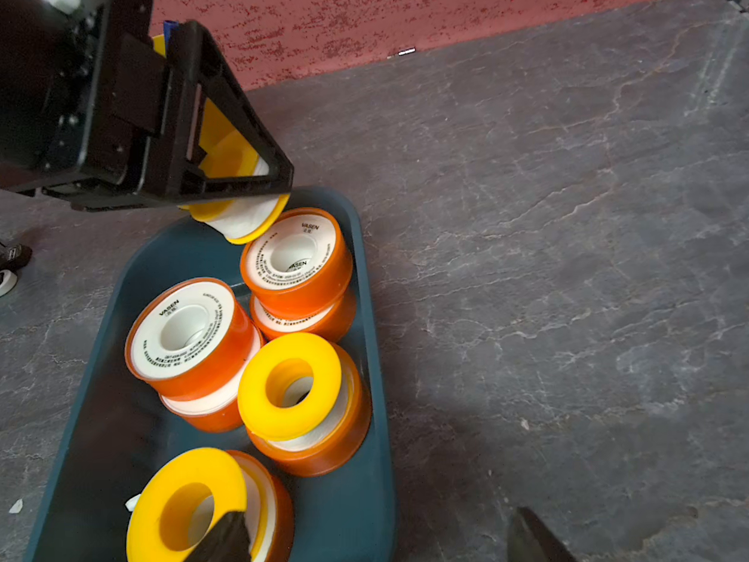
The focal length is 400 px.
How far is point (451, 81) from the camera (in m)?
0.434
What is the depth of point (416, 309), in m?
0.283
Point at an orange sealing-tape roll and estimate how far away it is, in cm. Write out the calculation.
Location: (301, 284)
Opposite edges: (256, 298), (341, 232)
Span in the image = √((341 - 256)² + (298 - 232)²) = 108 px
True span ≈ 6.5 cm
Distance from the camera = focal length · true span / span in the image = 400 · 6.5 / 108 = 24.1 cm
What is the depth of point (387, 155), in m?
0.387
